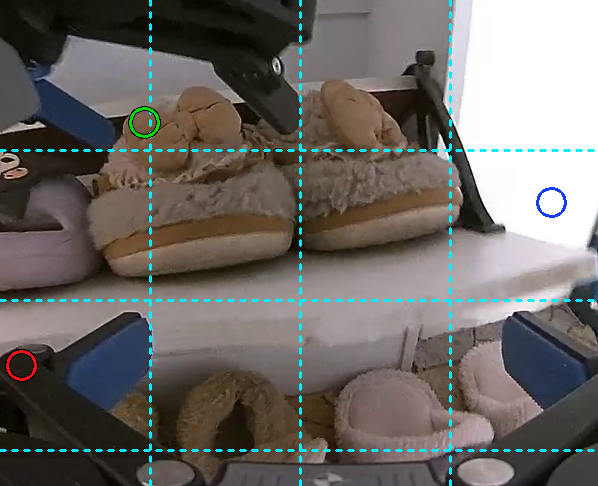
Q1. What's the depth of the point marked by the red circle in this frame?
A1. ~8.6 centimetres

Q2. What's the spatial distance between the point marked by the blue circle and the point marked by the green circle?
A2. ~42.5 centimetres

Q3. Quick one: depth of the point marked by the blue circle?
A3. ~52.1 centimetres

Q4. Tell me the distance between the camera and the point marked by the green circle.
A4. ~26.9 centimetres

